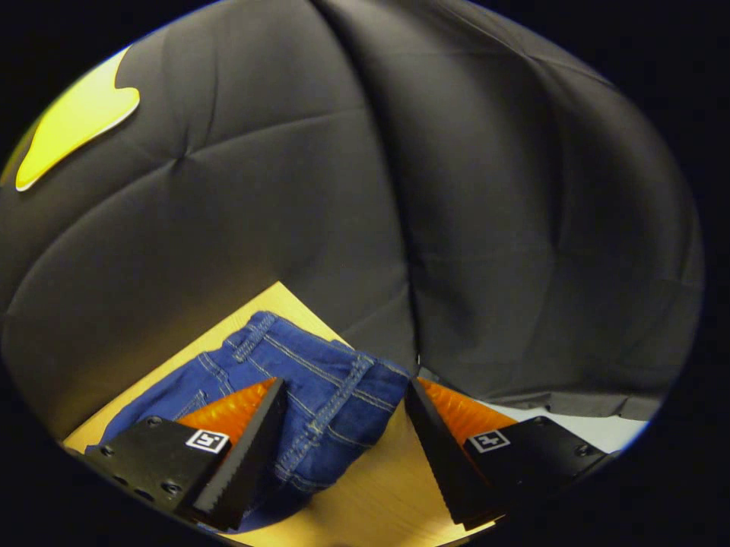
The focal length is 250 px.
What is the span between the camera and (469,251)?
39.1 centimetres

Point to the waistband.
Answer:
(341, 379)

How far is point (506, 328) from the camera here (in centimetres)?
41.5

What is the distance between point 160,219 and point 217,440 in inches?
7.64

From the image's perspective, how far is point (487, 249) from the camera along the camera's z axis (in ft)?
1.227

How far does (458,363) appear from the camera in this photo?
51.0 centimetres

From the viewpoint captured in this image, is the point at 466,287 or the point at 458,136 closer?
the point at 458,136

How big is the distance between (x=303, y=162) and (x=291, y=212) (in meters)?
0.065

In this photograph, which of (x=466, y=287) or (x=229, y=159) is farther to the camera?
(x=466, y=287)

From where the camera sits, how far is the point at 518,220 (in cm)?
32.4

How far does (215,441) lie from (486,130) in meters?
0.454

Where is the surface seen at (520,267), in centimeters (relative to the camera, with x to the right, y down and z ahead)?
(26.5, -1.4, 35.4)

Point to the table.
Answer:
[378,493]

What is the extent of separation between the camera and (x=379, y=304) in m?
0.428

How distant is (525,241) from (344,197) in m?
0.293

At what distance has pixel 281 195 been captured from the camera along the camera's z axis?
23.2cm

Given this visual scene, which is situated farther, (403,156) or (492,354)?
(492,354)

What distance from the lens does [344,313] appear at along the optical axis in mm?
378

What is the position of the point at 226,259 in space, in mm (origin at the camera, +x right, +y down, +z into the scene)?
(-136, -17, 212)
